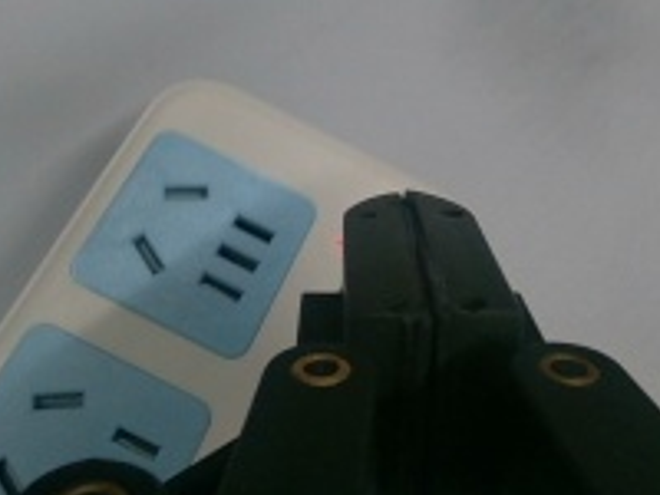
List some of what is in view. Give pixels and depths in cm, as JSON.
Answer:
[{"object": "power strip", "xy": [133, 308], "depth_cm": 12.4}]

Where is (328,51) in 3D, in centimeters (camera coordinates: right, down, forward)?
(0.0, -5.1, 18.5)

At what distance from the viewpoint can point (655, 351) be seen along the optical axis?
17.4cm

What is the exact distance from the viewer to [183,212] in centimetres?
13.2

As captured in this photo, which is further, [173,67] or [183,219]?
[173,67]

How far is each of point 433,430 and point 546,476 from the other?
1.8cm

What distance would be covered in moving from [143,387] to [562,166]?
122 mm

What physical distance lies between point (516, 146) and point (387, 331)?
120 millimetres

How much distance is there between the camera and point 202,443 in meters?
0.120

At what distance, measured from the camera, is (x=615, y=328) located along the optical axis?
0.175 m

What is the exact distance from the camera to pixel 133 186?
13.1cm

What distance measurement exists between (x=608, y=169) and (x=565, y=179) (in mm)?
13

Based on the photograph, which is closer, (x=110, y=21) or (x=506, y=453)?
(x=506, y=453)

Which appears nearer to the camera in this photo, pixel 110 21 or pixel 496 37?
pixel 110 21

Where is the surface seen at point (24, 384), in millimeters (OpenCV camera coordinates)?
(-49, 22, 117)

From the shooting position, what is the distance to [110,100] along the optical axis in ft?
0.554

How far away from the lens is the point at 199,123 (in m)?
0.138

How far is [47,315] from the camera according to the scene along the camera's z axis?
12.1cm
